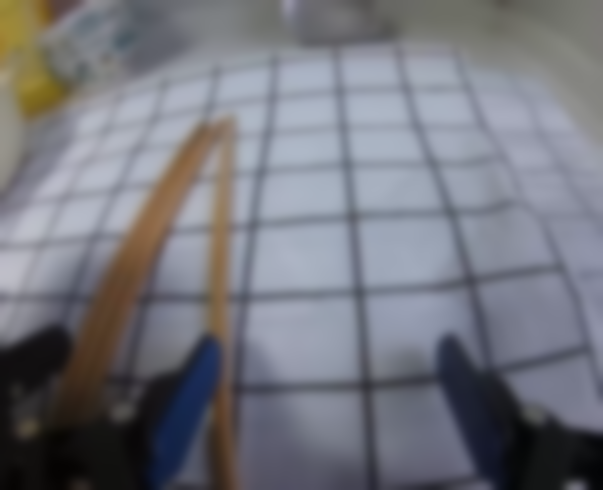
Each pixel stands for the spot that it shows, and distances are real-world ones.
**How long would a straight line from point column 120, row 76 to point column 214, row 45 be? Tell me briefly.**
That's roughly 112 mm.

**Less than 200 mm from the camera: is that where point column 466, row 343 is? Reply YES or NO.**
YES

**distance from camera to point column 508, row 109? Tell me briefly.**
Depth: 208 mm.

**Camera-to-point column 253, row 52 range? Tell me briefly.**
That's 323 mm.

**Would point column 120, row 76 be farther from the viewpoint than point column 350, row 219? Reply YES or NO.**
YES

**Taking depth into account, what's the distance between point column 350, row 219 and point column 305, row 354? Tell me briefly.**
About 68 mm apart.

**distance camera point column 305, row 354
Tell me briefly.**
Maybe 127 mm.

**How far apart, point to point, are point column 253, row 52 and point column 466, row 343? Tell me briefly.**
About 328 mm apart.

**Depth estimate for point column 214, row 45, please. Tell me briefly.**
Somewhere near 354 mm.

